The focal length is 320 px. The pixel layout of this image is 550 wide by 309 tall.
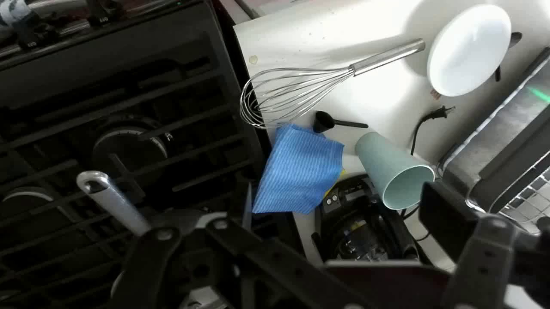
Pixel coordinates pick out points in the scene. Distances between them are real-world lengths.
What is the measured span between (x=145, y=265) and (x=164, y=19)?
13.41 inches

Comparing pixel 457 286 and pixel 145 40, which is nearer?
pixel 457 286

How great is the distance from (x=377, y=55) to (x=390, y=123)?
14.2cm

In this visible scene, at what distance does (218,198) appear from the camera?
1.742ft

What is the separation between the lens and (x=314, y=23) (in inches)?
17.09

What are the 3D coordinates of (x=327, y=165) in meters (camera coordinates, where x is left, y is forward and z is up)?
(-0.088, 0.547, -0.014)

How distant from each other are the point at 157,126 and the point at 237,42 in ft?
0.565

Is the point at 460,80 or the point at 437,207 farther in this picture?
the point at 460,80

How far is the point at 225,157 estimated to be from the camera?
0.496m

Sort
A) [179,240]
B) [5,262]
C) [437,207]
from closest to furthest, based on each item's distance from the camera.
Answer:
[179,240]
[437,207]
[5,262]

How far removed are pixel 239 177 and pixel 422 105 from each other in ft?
1.144

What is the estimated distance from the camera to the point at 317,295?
0.074m

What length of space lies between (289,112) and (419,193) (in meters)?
0.243

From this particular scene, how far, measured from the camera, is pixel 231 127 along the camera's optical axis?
0.468 meters

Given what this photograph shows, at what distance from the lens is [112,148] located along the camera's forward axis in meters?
0.466

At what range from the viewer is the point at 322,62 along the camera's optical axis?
467mm

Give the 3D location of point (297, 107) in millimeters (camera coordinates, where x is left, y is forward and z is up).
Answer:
(-33, 493, 77)

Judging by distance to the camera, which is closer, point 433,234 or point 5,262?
point 433,234

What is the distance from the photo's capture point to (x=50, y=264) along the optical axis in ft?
1.687

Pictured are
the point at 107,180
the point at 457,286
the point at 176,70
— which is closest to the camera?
the point at 457,286

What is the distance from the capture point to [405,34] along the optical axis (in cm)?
47.5

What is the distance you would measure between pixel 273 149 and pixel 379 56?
0.214m

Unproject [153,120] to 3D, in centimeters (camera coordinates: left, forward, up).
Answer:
(18.4, 46.8, 5.4)
